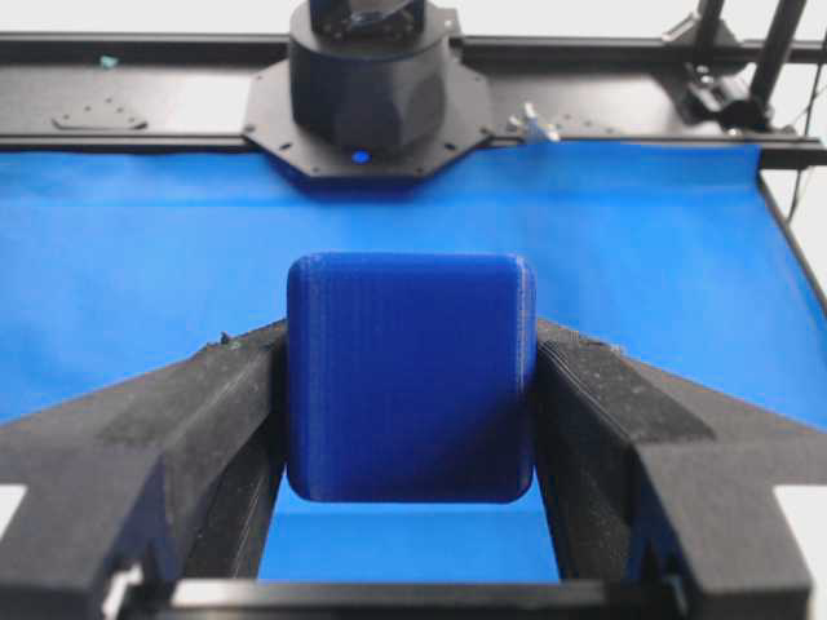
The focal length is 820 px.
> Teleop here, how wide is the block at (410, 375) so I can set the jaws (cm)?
3.5
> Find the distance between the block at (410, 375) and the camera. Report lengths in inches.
4.4
